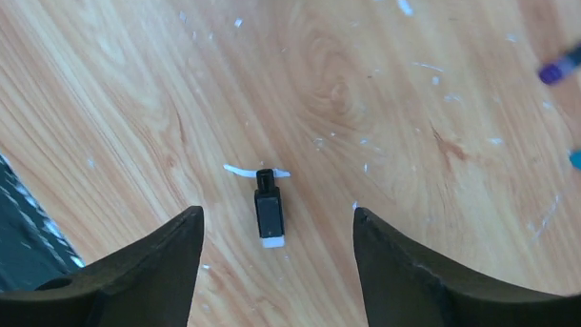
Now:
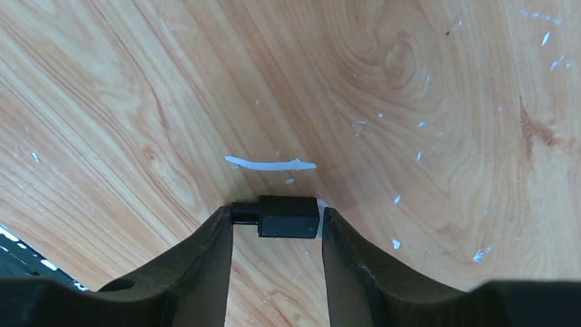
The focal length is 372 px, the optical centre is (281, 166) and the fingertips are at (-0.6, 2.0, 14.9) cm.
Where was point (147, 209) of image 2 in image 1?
[162, 209]
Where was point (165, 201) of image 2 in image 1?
[176, 202]
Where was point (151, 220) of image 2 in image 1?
[164, 219]
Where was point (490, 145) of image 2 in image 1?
[417, 159]
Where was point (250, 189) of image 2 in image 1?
[241, 193]
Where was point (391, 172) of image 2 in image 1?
[347, 180]
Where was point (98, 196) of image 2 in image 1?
[128, 197]
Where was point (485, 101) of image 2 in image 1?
[405, 124]
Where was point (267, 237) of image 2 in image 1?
[254, 238]
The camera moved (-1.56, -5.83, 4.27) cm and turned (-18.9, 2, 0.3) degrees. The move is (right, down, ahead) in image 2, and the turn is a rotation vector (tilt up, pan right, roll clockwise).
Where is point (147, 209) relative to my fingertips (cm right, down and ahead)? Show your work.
Match in image 1: (162, 209)
Lens distortion: small
Corrected for the turn = (162, 209) rotated by (18.9, -2, -0.3) degrees = (145, 85)
Parallax in y = 85 − 209 = -124 px
Pixels from centre = 85 − 166 = -81 px
Depth = (focal length × move down − pixels from centre × move ahead) / parallax = (372 × (-5.83) − (-81) × 4.27) / (-124) = (-2168.76 − (-345.87)) / (-124) = -1822.89 / (-124) = 14.7 cm
Right of the camera = (x − centre x) × depth / focal length = (147 − 281) × 14.7 / 372 = -5.3 cm
Down from the camera = (y − centre y) × depth / focal length = (209 − 166) × 14.7 / 372 = 1.7 cm
Offset = (right, down, depth) − fingertips = (-5.3, 1.7, 14.7) − (-0.6, 2.0, 14.9) = (-4.7, -0.3, -0.2) cm
Between the fingers? maybe
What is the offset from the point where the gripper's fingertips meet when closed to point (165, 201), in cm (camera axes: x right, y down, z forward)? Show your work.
Match in image 1: (176, 202)
Lens distortion: small
Corrected for the turn = (176, 202) rotated by (18.9, -2, -0.3) degrees = (159, 78)
Parallax in y = 78 − 201 = -123 px
Pixels from centre = 78 − 166 = -88 px
Depth = (focal length × move down − pixels from centre × move ahead) / parallax = (372 × (-5.83) − (-88) × 4.27) / (-123) = (-2168.76 − (-375.76)) / (-123) = -1793 / (-123) = 14.6 cm
Right of the camera = (x − centre x) × depth / focal length = (165 − 281) × 14.6 / 372 = -4.6 cm
Down from the camera = (y − centre y) × depth / focal length = (201 − 166) × 14.6 / 372 = 1.4 cm
Offset = (right, down, depth) − fingertips = (-4.6, 1.4, 14.6) − (-0.6, 2.0, 14.9) = (-4.0, -0.6, -0.3) cm
Between the fingers? maybe
